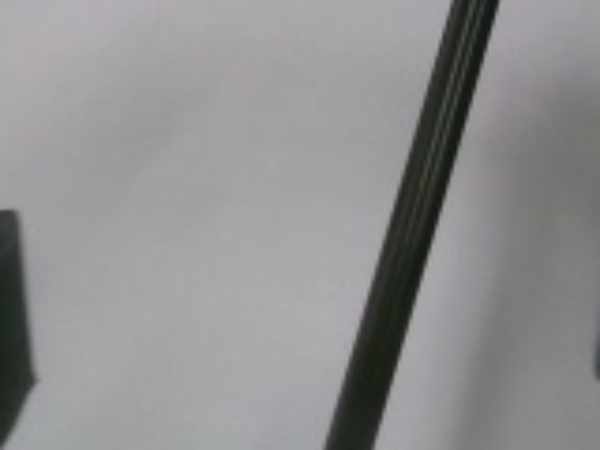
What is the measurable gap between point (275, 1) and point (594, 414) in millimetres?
254

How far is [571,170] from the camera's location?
0.343 meters

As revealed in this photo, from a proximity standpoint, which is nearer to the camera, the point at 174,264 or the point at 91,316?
the point at 91,316

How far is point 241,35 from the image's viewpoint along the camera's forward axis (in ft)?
1.233

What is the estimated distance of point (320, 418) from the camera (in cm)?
22.4

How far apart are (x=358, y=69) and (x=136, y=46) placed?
0.100 m

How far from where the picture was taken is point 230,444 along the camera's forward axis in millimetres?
212

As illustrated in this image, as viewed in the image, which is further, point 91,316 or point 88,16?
point 88,16

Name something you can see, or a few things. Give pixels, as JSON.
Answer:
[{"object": "black pen", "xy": [425, 159]}]

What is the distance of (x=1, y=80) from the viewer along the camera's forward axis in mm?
314

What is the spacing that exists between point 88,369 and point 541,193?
0.633ft

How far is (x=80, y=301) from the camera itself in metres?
0.237

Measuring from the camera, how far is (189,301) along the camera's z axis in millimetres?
246

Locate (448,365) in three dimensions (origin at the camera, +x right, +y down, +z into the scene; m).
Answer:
(0.044, 0.042, 0.248)

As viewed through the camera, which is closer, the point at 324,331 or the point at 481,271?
the point at 324,331

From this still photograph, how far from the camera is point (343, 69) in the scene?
36.9cm

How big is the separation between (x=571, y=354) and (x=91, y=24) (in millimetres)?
241

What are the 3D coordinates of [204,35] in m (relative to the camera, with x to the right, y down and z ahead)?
(-0.044, -0.087, 0.369)
